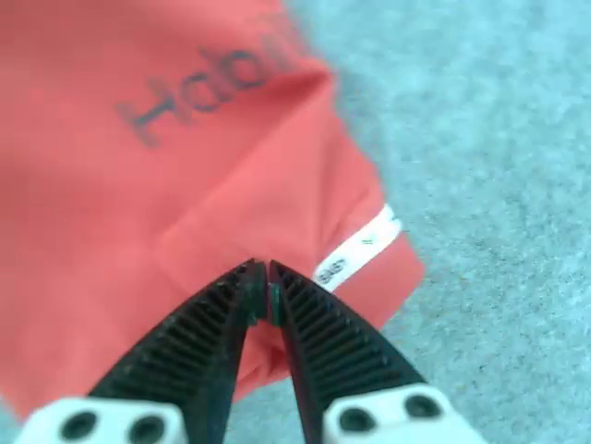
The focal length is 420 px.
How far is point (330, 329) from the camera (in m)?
0.101
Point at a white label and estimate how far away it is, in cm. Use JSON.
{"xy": [374, 236], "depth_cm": 15.7}
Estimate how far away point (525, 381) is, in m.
0.198
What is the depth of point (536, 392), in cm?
20.1
